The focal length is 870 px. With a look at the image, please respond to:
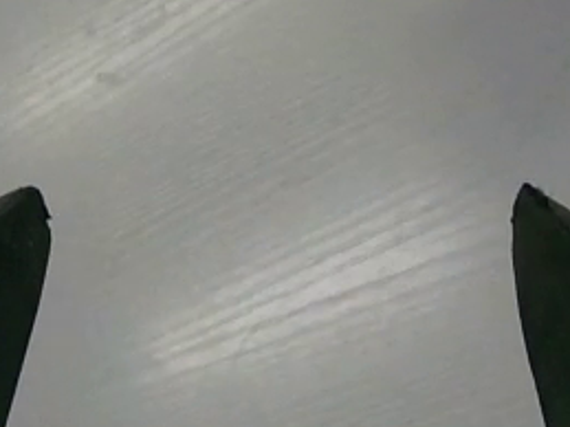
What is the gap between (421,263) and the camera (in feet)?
0.957

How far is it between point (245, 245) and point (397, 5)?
10.0 centimetres

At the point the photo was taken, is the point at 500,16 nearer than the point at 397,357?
Yes

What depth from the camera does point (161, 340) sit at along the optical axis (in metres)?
0.329

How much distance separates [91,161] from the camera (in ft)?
1.024

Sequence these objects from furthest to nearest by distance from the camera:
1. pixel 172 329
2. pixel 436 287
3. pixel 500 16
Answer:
pixel 172 329 → pixel 436 287 → pixel 500 16

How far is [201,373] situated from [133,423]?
0.128 ft

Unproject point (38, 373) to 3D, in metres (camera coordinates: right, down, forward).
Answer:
(-0.096, 0.062, 0.350)

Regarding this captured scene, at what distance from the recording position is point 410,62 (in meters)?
0.269

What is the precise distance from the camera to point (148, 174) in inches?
12.12

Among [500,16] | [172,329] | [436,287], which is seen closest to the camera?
[500,16]

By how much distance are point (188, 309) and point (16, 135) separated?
89mm

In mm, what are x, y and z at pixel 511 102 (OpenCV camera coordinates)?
(71, -35, 265)

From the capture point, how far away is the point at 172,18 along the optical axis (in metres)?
0.285

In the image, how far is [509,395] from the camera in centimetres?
30.0

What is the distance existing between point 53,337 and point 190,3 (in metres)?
0.144

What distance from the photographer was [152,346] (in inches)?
13.05

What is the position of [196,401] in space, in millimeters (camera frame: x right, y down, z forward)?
(-33, 69, 334)

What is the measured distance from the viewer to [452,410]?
1.009 feet

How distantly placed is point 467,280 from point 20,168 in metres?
0.165

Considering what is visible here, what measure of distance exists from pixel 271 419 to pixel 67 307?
0.088 m

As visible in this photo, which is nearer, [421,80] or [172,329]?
[421,80]
